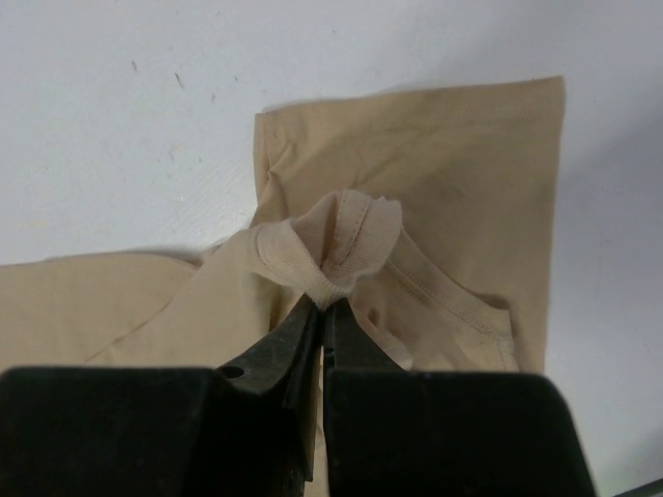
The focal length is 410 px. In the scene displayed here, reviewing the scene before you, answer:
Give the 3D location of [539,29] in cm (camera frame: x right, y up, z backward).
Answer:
(10.8, 11.8, -21.9)

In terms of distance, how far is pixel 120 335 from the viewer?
1.028ft

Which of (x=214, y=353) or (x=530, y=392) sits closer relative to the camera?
(x=530, y=392)

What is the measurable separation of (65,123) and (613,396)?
416 millimetres

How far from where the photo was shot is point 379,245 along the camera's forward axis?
0.165m

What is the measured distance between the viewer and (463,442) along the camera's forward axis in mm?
30

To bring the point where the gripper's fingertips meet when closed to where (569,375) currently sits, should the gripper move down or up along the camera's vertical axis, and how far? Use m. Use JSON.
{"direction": "down", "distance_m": 0.058}

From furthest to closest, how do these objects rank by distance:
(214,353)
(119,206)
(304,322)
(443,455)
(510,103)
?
(119,206) > (214,353) > (510,103) > (304,322) > (443,455)

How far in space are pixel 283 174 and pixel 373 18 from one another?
4.27 inches

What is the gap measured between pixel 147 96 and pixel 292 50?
112mm

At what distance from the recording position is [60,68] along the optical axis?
0.302 metres

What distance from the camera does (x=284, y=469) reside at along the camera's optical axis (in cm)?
6.6

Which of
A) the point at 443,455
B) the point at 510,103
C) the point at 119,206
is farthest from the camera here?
the point at 119,206

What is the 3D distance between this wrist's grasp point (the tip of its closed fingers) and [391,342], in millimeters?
117

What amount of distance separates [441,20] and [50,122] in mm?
294

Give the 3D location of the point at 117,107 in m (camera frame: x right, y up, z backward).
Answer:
(-0.161, 0.101, -0.293)

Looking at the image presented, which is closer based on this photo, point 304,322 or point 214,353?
point 304,322

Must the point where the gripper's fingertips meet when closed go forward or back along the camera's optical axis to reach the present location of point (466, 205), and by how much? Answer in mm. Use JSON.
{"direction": "forward", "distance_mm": 90}

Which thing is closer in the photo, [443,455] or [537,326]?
[443,455]

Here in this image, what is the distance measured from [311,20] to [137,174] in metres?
0.163

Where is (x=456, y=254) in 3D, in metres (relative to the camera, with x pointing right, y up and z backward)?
(0.070, -0.005, -0.244)

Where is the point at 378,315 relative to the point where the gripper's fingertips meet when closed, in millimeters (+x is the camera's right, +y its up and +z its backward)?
(30, -25, -108)

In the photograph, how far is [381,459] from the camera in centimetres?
3.0

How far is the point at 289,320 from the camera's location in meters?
0.109

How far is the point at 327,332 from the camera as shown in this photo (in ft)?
0.330

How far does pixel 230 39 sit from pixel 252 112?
0.049 meters

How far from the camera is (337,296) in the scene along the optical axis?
0.425 ft
